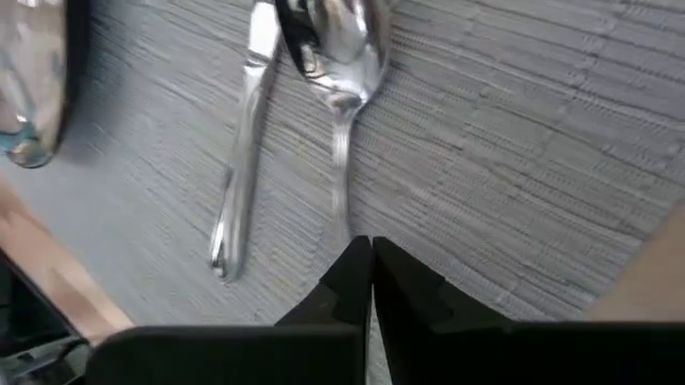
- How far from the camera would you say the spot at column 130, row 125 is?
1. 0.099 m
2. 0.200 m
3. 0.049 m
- 2. 0.200 m
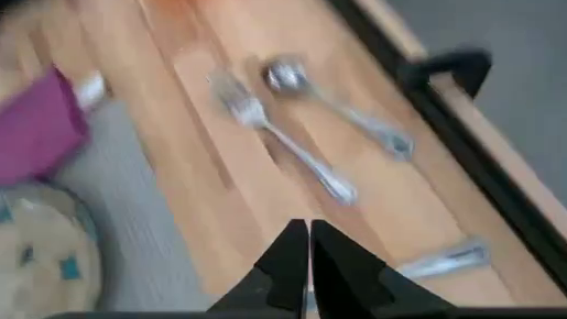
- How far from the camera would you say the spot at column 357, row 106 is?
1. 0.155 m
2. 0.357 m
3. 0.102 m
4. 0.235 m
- 2. 0.357 m
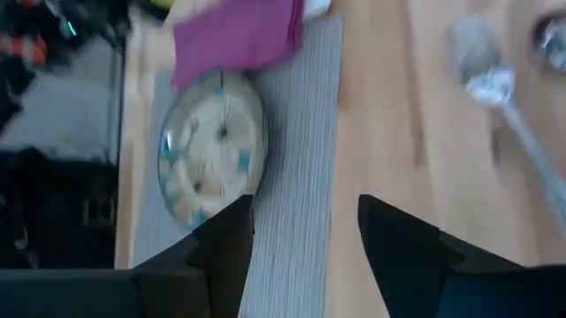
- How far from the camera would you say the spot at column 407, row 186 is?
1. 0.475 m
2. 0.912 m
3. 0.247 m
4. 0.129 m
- 3. 0.247 m
